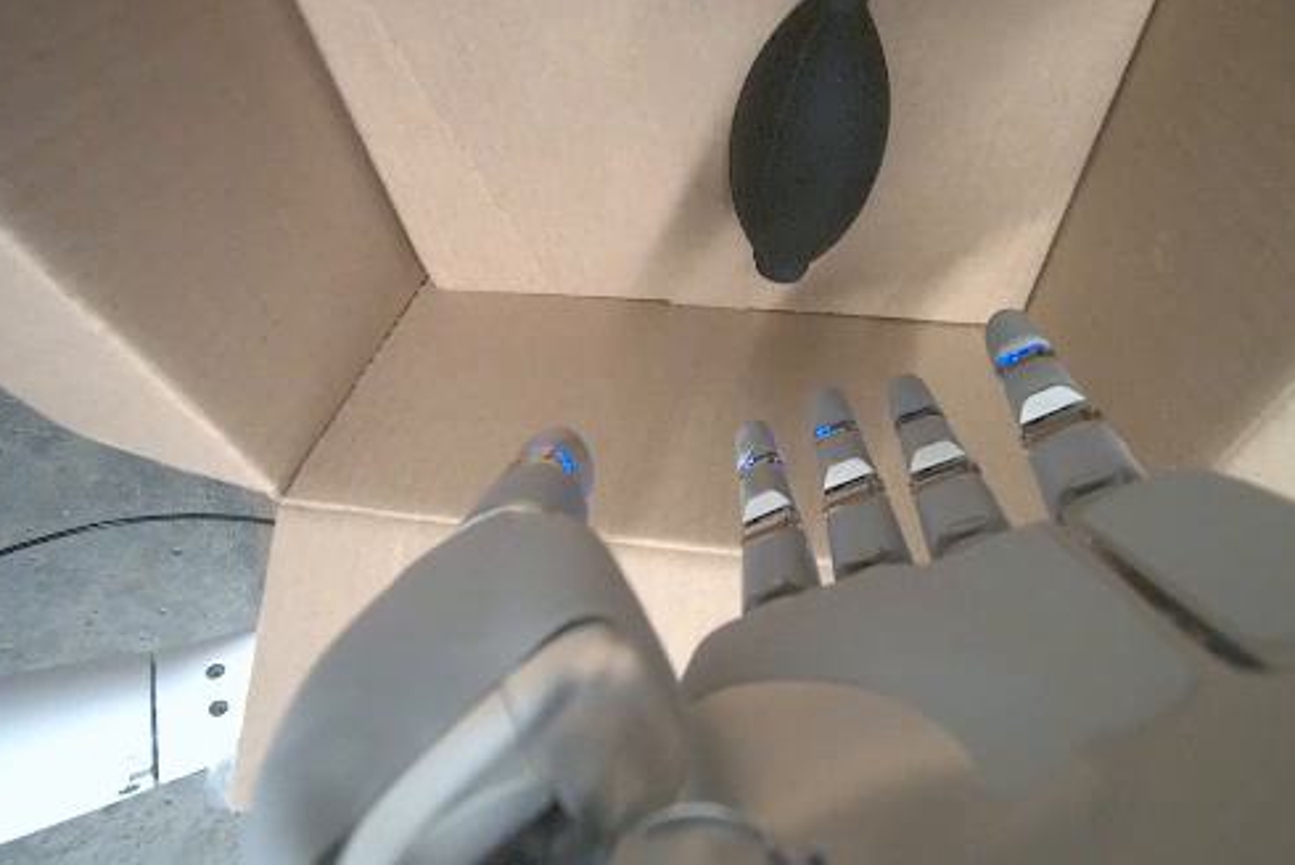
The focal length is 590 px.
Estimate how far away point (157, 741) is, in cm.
29.5
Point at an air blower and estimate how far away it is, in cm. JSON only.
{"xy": [810, 130], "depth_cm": 19.3}
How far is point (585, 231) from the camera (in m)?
0.274
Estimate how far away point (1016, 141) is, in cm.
22.7
